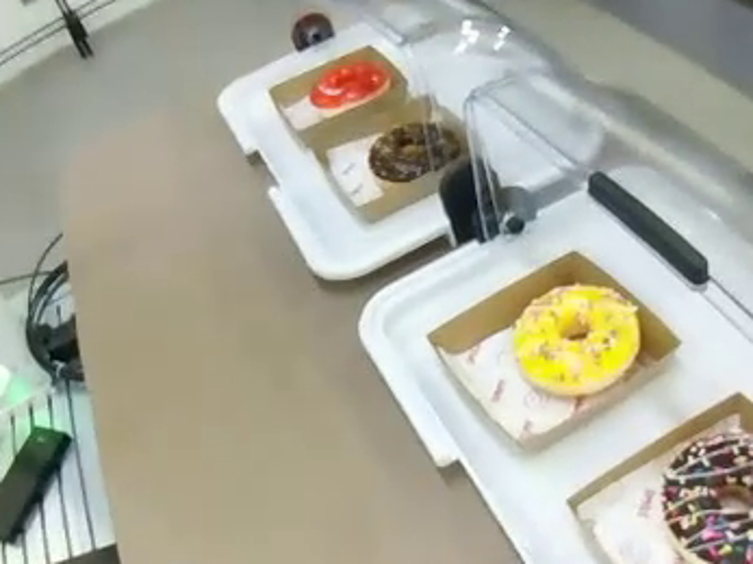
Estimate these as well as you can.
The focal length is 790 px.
> How far should the jaws open to grab the yellow sprinkled donut at 580,332? Answer in inches.
about 3.6 in
> whats closer to the camera the yellow sprinkled donut at 580,332 or the red-glazed donut at 354,83
the yellow sprinkled donut
> How far does the brown cardboard box at 537,419 lie from the point of view of this shot? Answer in inches.
about 21.8 in
